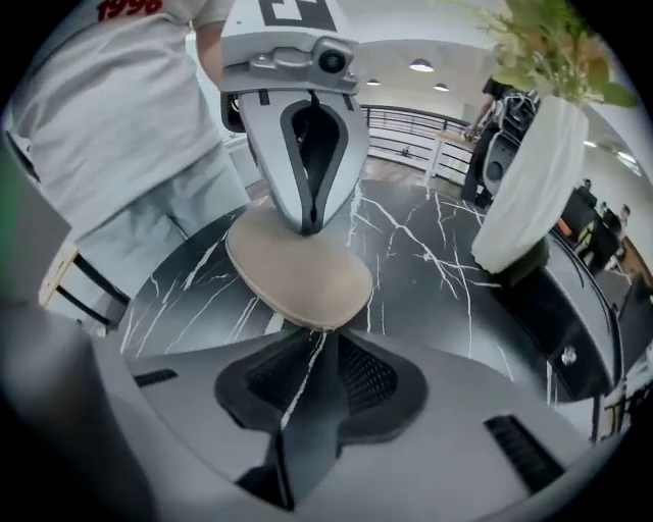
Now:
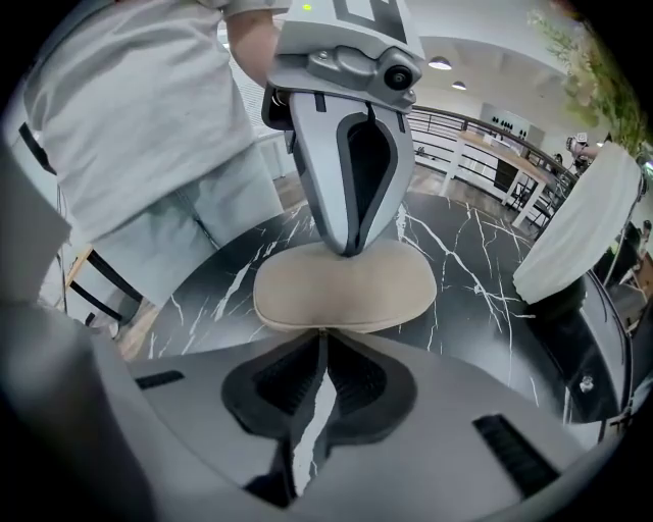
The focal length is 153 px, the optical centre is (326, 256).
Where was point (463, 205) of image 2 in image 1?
[423, 188]
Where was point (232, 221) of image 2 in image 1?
[201, 214]
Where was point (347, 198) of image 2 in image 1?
moved
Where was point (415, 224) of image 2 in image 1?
[369, 204]
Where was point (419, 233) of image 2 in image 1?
[372, 212]
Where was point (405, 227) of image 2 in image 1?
[359, 207]
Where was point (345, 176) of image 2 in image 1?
moved
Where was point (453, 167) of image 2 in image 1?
[433, 165]
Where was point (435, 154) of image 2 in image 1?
[417, 154]
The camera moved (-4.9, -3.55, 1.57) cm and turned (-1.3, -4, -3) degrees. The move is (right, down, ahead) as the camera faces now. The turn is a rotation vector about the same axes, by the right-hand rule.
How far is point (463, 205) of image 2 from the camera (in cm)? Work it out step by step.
In image 1: (423, 188)
Lens distortion: too large to triangulate
Depth by eye ≈ 24.4 cm
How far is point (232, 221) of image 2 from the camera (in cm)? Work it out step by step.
In image 1: (201, 214)
Lens distortion: too large to triangulate
Depth by eye ≈ 22.1 cm
